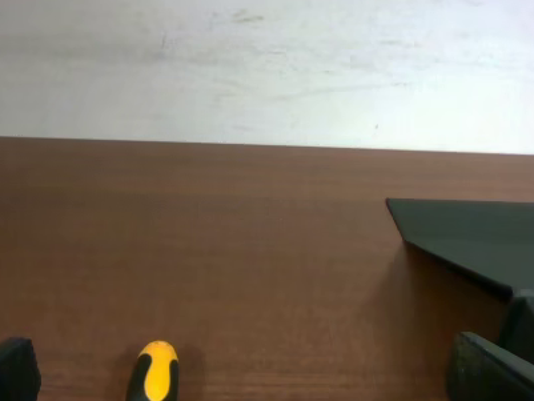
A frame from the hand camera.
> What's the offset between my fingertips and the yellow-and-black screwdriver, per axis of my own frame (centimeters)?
5.2 cm to the left, 13.0 cm down, 10.7 cm forward
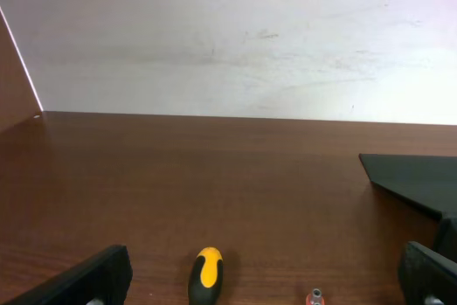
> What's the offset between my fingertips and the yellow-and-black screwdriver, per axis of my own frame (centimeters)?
5.2 cm to the left, 13.0 cm down, 10.7 cm forward
